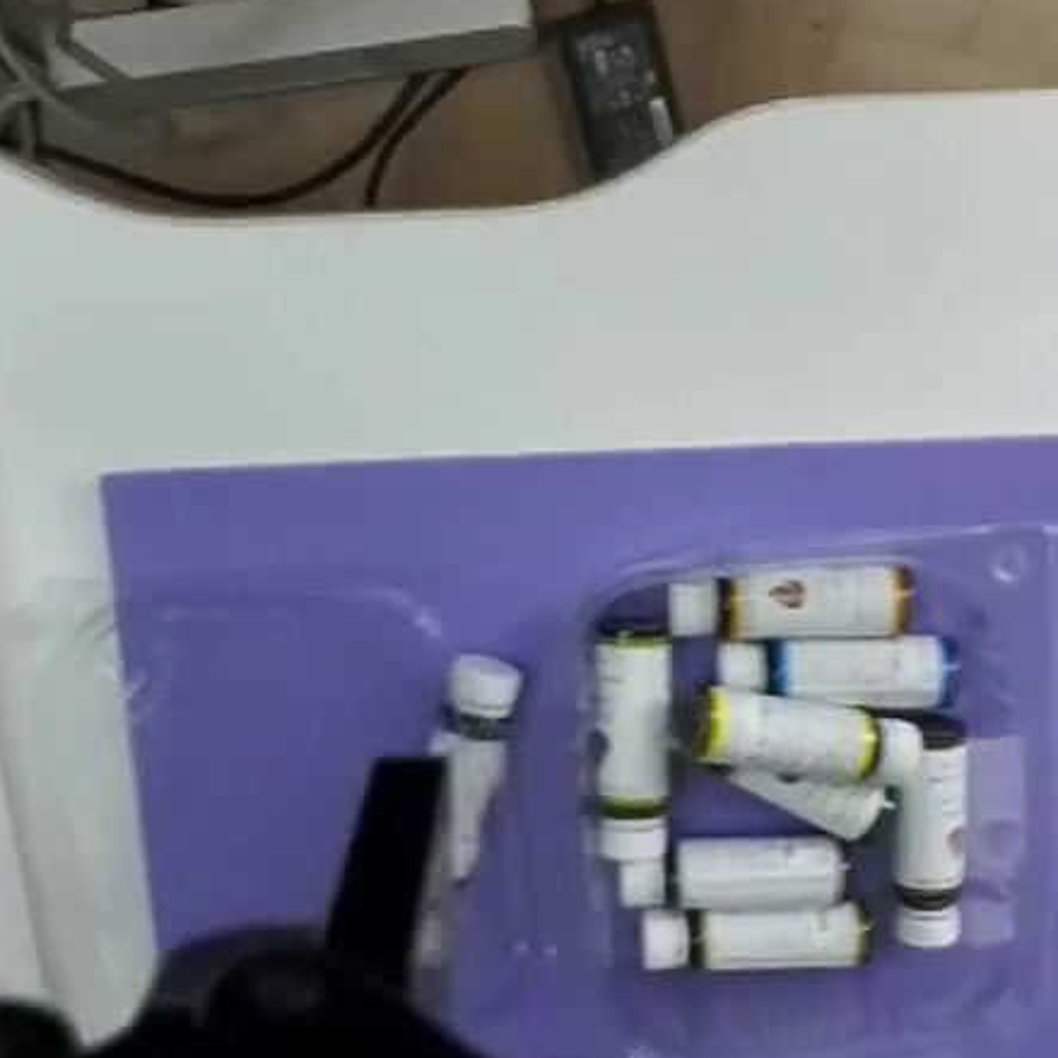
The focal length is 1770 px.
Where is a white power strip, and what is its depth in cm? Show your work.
Pixel: (386, 27)
Endpoints: (53, 72), (531, 8)
Span in the image = sqrt((531 - 53)**2 + (72 - 8)**2) = 482 px
True span ~ 32.2 cm
Depth = focal length * true span / span in the image = 1770 * 32.2 / 482 = 118.2 cm
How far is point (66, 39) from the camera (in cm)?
116.8
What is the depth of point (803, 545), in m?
0.584
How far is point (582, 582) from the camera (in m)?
0.580
